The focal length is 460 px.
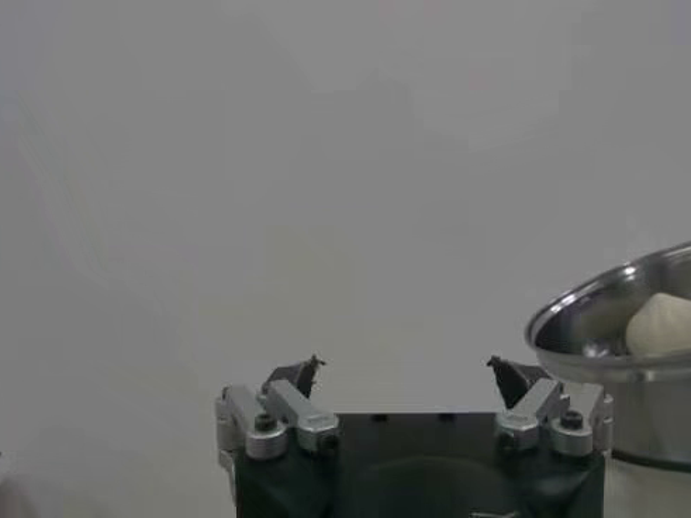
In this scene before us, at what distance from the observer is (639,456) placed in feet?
0.886

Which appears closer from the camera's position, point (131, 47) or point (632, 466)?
point (632, 466)

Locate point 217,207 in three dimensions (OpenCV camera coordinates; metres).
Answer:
(-0.166, -0.067, 0.621)

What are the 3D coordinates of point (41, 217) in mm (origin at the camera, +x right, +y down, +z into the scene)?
(-397, -54, 635)

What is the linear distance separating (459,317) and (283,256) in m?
0.250

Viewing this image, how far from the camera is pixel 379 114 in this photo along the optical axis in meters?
0.599

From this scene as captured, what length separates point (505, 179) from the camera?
1.972 feet

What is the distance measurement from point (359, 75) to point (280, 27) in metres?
0.116

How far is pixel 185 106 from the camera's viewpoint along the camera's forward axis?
61.0 centimetres

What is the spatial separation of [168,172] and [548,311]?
492mm

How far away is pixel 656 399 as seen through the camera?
0.823ft

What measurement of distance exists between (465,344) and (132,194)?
48.4cm

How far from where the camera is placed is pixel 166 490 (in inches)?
26.26

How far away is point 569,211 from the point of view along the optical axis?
603mm

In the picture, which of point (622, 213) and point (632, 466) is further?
point (622, 213)

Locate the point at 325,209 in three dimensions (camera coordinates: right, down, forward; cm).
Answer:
(-2.4, -6.5, 61.3)

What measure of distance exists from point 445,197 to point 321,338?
251 millimetres

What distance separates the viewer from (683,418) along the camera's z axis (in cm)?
24.3

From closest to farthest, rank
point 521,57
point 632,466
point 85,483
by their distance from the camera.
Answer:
point 632,466 → point 521,57 → point 85,483

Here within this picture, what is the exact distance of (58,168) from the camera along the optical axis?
2.058ft

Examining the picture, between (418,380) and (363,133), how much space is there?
1.116 feet

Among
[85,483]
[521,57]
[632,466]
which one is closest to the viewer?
[632,466]

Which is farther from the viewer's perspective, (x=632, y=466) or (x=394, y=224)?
(x=394, y=224)
